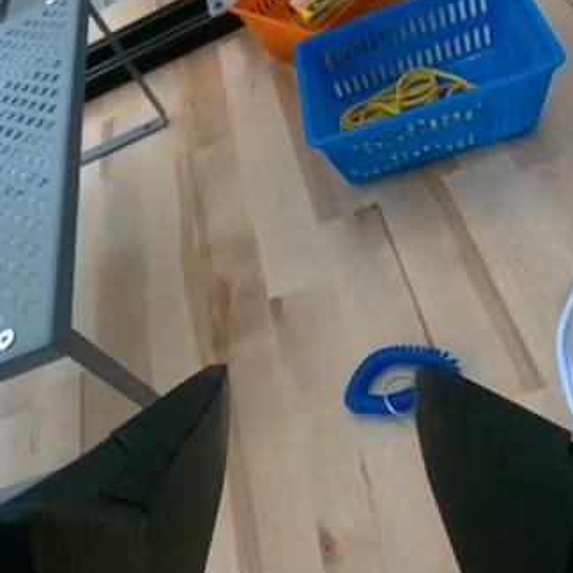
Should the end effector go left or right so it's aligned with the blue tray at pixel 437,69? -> right
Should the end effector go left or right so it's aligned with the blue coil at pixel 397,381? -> right
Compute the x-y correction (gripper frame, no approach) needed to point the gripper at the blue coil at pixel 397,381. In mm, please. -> right 56 millimeters and down 100 millimeters
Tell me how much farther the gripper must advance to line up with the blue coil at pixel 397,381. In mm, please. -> 179 millimeters
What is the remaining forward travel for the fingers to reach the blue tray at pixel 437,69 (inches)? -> 13.4 inches
